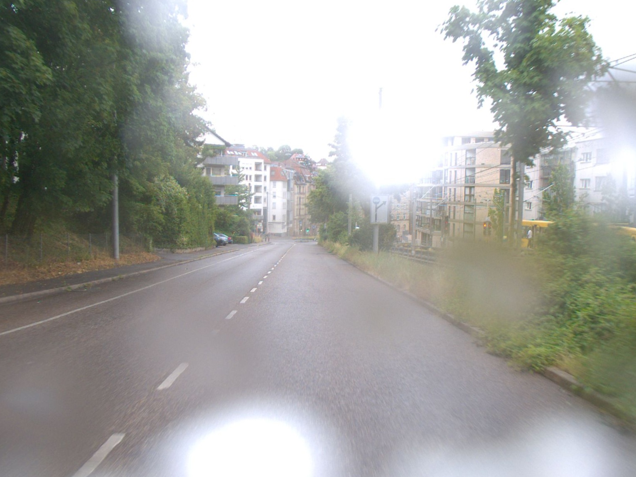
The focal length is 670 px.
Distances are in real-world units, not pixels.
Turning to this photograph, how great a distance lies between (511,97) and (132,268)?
20685mm

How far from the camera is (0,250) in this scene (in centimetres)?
2137

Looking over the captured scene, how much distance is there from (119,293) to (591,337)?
13228 mm

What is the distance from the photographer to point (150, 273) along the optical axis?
87.4 feet

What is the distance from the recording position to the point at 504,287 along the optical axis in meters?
12.5

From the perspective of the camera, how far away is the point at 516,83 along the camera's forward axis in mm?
11576

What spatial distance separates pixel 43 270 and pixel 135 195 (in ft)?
37.2

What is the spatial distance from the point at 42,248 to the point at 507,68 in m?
18.5

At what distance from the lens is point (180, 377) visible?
719cm

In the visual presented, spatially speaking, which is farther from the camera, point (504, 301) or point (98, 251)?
point (98, 251)

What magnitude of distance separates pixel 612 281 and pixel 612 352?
185cm

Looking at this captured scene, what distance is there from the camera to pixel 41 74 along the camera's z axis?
13968 mm

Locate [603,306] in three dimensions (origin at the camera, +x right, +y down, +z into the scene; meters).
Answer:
(3.58, 0.81, 8.33)

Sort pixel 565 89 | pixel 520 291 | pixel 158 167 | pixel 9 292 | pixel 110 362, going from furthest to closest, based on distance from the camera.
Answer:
pixel 158 167 > pixel 9 292 > pixel 565 89 > pixel 520 291 > pixel 110 362

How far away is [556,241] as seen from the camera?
1040cm

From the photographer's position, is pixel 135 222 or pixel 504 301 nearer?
pixel 504 301

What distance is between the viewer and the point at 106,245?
3217 centimetres

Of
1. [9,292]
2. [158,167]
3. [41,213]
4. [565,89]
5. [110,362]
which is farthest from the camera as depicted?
[158,167]

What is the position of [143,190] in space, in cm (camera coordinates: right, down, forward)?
(-795, -211, 3079)

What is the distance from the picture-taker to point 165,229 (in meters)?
45.2

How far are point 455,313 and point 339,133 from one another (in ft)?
95.6

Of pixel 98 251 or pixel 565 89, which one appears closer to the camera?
pixel 565 89

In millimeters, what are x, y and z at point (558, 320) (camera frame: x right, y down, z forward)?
(3286, 1067, 9086)
